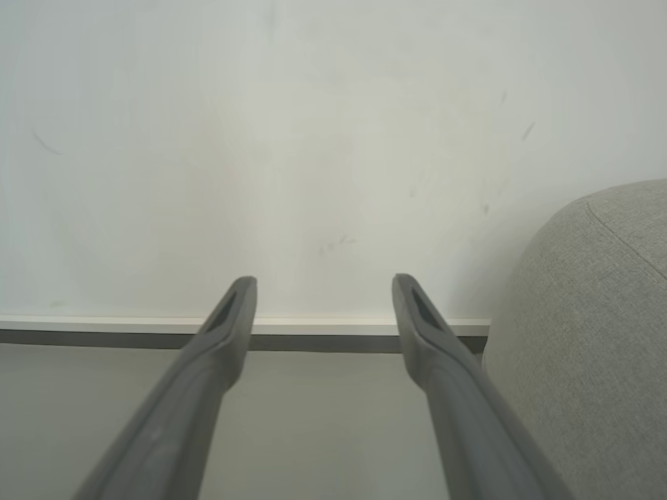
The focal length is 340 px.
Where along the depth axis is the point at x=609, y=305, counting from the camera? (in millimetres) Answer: 204 mm
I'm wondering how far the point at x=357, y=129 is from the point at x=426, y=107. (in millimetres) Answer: 74 mm
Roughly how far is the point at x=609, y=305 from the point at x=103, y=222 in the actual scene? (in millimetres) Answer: 558 mm
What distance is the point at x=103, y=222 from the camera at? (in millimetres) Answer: 469 mm
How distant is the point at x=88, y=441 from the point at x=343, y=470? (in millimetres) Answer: 369 mm
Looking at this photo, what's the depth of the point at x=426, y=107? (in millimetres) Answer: 348 mm
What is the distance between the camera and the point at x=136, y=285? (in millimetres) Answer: 531 mm
